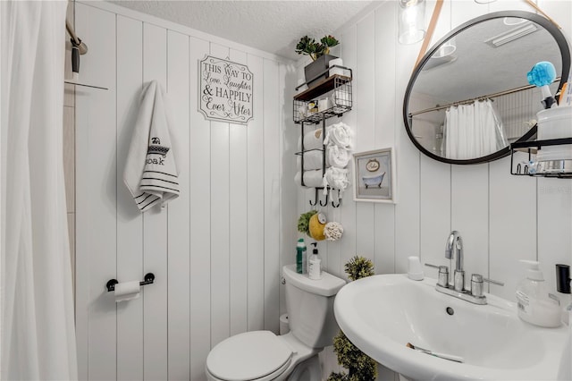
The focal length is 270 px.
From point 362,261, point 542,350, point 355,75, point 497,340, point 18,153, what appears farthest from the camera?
point 355,75

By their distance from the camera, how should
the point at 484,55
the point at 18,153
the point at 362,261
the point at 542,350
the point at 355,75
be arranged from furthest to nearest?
1. the point at 355,75
2. the point at 362,261
3. the point at 484,55
4. the point at 542,350
5. the point at 18,153

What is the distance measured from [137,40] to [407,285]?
5.69 ft

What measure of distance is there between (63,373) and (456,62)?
1.47 metres

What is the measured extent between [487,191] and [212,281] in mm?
1416

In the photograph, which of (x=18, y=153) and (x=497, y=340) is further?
(x=497, y=340)

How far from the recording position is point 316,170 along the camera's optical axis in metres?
1.56

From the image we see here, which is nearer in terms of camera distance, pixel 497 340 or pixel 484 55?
pixel 497 340

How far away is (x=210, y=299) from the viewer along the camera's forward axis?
1.60m

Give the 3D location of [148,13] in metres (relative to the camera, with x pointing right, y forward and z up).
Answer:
(-0.72, 1.43, 0.93)

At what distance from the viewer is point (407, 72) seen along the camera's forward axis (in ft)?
3.90

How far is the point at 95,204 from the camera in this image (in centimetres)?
131

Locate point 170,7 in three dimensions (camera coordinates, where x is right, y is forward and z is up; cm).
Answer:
(-58, 137, 92)

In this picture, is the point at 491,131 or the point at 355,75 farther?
the point at 355,75

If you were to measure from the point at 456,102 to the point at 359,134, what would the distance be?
1.58 ft

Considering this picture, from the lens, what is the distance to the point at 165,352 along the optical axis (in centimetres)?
147

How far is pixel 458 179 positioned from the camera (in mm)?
1021

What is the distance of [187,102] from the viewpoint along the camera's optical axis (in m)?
1.54

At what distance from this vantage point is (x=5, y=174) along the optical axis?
468mm

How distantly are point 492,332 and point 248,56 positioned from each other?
5.85 ft

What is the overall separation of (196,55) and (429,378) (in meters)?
1.74

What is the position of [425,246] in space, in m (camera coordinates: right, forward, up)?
(0.58, 1.12, -0.23)

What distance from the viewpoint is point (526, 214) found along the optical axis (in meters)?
0.85
